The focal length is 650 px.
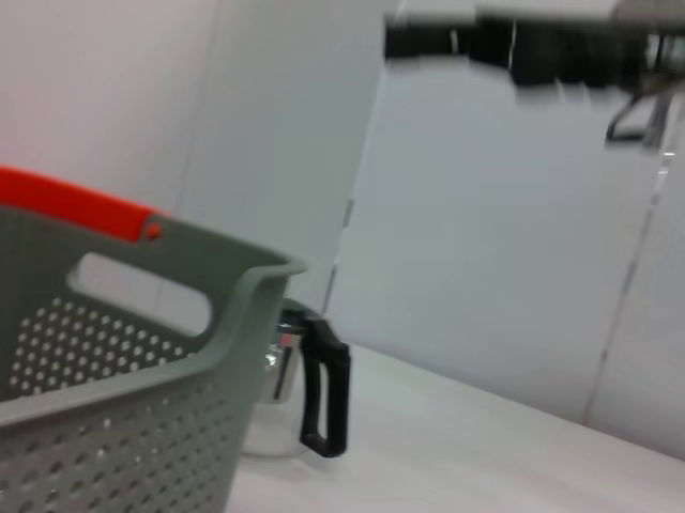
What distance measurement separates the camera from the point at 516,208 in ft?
2.872

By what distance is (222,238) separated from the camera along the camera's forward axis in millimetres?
372

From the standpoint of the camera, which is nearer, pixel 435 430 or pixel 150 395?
pixel 150 395

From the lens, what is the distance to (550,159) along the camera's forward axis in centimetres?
85.6

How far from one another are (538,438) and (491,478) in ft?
0.528

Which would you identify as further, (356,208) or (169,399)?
(356,208)

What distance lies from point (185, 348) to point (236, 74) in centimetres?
35.5

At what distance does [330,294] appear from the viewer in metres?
0.980

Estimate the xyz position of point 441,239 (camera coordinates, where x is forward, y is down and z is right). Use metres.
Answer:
(0.914, -0.029, 0.150)

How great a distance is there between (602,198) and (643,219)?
0.182 feet

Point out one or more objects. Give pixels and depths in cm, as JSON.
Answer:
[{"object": "bin", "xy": [117, 426], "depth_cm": 23.1}]

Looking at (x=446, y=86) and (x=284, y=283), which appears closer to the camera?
(x=284, y=283)

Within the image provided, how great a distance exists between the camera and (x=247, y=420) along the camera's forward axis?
1.074 ft

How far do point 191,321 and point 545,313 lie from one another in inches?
18.45

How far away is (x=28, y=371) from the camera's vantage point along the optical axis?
0.429 metres

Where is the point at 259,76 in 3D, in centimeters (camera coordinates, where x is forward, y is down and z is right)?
(68.7, -19.4, -7.8)

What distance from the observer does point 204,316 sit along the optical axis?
0.706m

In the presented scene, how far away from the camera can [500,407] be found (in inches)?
32.41
